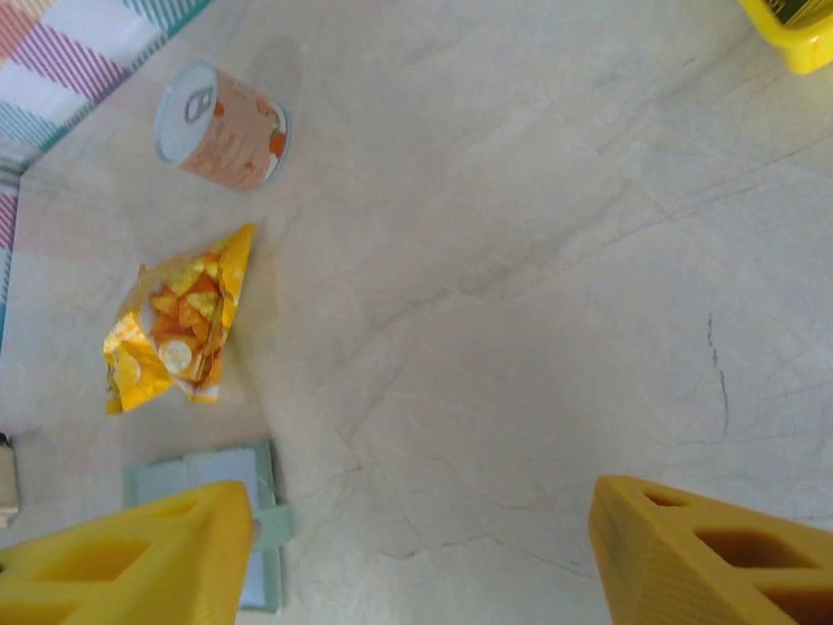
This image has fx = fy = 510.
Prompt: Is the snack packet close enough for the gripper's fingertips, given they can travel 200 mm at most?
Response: Nope.

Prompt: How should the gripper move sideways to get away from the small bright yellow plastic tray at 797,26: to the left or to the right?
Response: Left.

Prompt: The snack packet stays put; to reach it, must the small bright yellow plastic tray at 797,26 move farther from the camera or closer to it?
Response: Farther.

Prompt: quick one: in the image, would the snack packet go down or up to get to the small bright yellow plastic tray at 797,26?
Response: Up.

